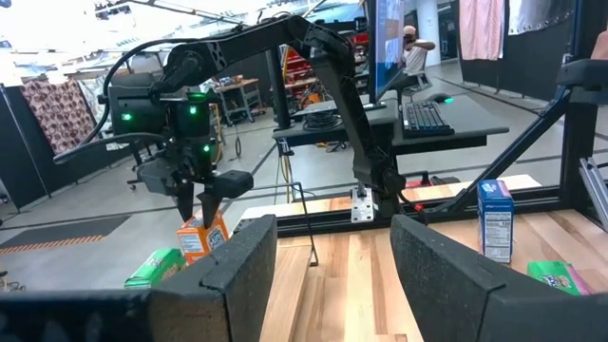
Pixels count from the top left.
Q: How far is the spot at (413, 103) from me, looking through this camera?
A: Approximately 4.6 feet
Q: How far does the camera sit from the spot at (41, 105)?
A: Approximately 14.9 feet
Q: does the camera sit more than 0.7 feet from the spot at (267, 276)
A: No
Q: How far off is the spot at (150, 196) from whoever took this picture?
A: Approximately 12.6 feet
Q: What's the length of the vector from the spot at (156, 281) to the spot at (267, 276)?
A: Approximately 1.2 feet
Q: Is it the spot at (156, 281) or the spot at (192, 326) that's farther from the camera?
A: The spot at (156, 281)
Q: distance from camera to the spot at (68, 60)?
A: Approximately 16.1 feet
